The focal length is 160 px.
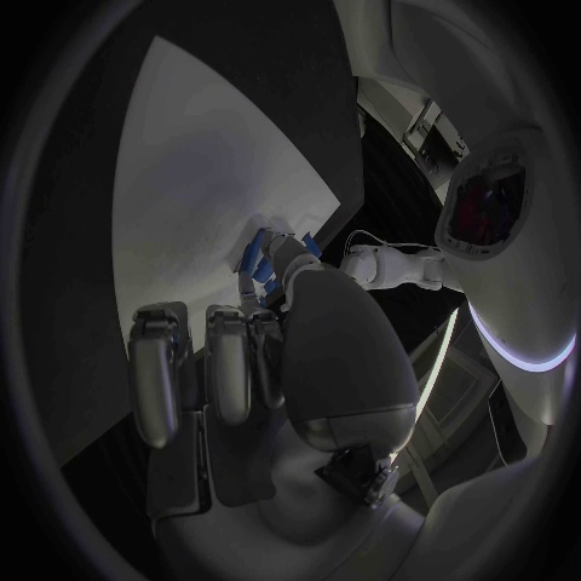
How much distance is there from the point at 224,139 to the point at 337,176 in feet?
0.68

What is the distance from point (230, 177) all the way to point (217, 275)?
0.344 ft

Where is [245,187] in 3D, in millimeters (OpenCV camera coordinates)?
(-32, -64, 114)

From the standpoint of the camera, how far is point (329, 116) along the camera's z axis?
0.12m

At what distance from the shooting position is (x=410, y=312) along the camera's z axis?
1213 mm

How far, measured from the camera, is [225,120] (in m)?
0.07

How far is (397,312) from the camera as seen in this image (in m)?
1.27

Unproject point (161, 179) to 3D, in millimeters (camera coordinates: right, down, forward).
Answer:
(-64, -45, 61)

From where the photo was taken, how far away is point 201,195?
3.52 inches

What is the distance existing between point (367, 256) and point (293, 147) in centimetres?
40.6

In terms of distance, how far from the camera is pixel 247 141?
0.09m

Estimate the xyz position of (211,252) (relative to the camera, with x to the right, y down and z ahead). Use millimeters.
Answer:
(-70, -28, 140)

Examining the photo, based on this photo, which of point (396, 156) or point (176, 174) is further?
point (396, 156)

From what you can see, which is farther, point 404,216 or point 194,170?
point 404,216

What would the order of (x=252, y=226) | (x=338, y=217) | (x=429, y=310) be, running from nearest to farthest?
(x=252, y=226), (x=338, y=217), (x=429, y=310)

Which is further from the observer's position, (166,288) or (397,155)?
(397,155)

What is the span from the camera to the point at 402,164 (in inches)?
37.73

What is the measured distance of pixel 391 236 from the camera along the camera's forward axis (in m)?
1.14

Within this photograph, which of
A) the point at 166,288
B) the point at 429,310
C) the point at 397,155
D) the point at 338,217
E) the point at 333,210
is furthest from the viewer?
the point at 429,310

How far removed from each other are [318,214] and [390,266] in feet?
1.08

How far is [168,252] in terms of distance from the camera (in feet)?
0.32

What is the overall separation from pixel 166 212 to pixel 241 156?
0.06 m

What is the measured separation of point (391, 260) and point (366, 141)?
111.4 centimetres
